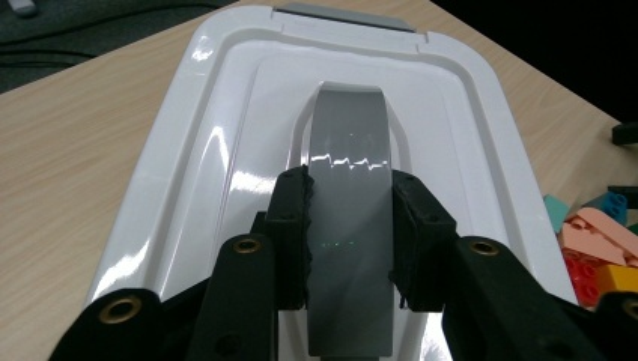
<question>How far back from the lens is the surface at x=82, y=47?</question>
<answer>Depth: 120 cm.</answer>
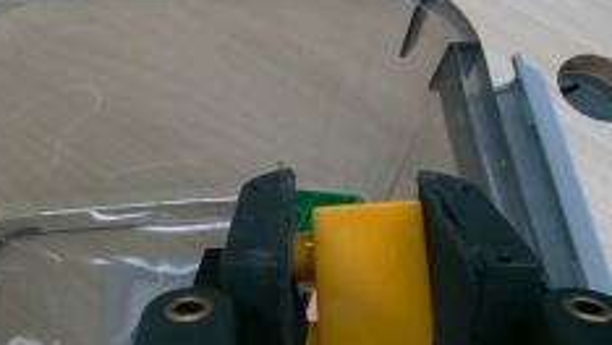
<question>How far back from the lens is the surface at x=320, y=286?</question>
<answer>Depth: 9 cm.</answer>
